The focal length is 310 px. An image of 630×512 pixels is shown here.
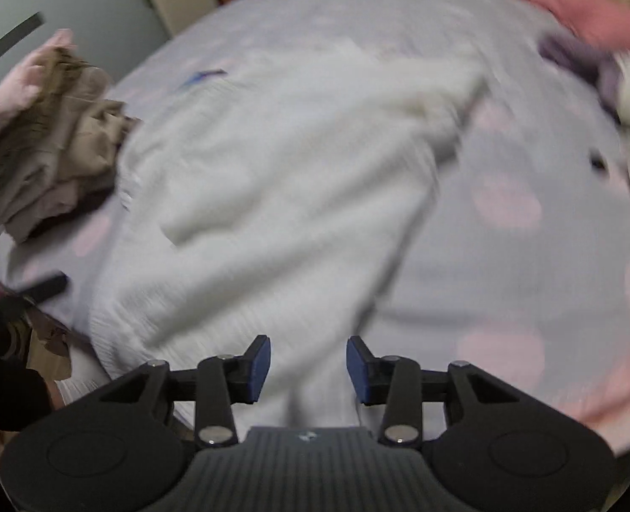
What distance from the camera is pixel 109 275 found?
286 mm

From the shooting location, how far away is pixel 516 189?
244 mm

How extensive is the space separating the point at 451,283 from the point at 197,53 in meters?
0.865

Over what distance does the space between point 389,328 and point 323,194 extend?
0.427 feet

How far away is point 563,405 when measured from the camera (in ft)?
0.471

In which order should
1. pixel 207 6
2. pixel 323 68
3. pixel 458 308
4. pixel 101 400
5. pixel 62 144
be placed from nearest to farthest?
pixel 101 400
pixel 458 308
pixel 62 144
pixel 323 68
pixel 207 6

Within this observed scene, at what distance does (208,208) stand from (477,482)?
11.64 inches

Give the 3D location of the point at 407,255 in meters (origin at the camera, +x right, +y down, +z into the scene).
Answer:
(0.068, -0.001, 0.229)

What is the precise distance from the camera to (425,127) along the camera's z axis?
0.291 m

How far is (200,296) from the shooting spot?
239 millimetres

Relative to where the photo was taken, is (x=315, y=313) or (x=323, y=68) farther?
(x=323, y=68)

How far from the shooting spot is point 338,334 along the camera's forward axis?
0.675 ft

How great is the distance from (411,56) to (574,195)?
34.5 centimetres

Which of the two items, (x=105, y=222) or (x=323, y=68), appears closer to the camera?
(x=105, y=222)

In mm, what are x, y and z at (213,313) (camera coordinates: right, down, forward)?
(-79, 44, 236)

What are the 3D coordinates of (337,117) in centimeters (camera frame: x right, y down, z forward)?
(2.4, -14.8, 31.6)

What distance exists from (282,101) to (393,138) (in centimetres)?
16.4

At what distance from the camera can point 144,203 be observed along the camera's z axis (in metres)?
0.331

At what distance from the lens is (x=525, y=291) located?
19.4cm

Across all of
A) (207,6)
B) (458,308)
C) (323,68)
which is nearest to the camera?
(458,308)

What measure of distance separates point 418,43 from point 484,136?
1.022 feet

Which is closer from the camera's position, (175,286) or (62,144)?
(175,286)

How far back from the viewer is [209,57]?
0.635m
